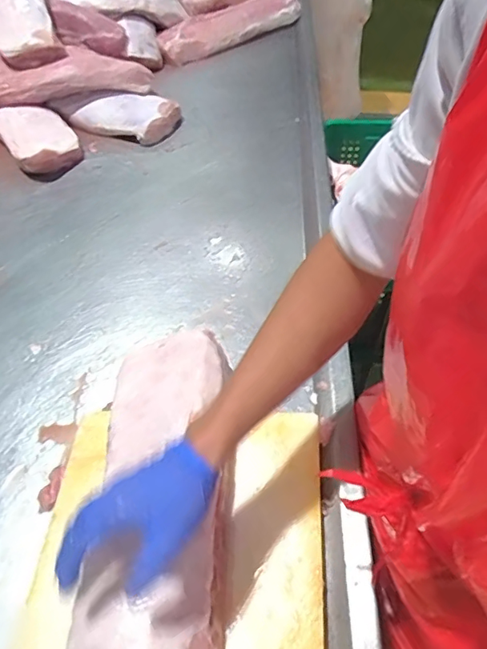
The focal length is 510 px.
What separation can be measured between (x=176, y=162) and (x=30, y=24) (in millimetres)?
455

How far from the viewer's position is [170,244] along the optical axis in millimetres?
897

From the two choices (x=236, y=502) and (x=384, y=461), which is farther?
(x=236, y=502)

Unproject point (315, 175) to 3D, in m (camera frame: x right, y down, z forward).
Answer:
(0.143, -0.292, 0.978)

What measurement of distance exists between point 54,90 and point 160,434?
2.942 ft

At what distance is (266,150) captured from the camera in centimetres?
108.7

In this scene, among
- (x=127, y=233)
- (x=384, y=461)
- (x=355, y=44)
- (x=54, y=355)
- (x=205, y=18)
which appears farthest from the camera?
(x=355, y=44)

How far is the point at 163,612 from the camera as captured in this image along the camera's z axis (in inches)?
18.46

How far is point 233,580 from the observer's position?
52.2cm

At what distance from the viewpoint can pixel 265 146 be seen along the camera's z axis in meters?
1.099

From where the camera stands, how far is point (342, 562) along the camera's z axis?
21.55 inches

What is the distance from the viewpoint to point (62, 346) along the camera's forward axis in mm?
777

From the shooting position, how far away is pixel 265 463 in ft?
1.986

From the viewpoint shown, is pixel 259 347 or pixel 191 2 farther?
pixel 191 2

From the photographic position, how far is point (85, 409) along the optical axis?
71.1 centimetres

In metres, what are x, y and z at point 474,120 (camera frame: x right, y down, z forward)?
(0.111, -0.098, 0.236)

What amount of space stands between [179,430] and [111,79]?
2.936ft

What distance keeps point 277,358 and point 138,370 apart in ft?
0.777

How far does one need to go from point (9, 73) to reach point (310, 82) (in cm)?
68.3

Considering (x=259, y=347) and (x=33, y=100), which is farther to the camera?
(x=33, y=100)

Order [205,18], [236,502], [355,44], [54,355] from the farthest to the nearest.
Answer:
[355,44] → [205,18] → [54,355] → [236,502]

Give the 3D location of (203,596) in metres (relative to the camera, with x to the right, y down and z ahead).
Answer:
(-0.036, 0.257, 0.494)

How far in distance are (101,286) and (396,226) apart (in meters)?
0.579
